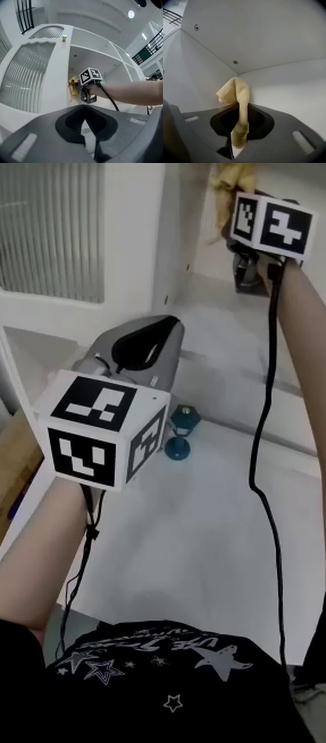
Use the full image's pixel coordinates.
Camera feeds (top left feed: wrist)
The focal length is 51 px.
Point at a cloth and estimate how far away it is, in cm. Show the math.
Position in the image: (73, 88)
Endpoints: (72, 77), (75, 98)
Size in pixels = √((75 - 72)² + (98 - 77)²) = 21 px
Physical size ≈ 14.7 cm
Depth = focal length · physical size / size in pixels = 51 · 14.7 / 21 = 35.7 cm
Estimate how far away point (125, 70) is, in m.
0.31
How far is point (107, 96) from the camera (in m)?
0.19
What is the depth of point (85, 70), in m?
0.23
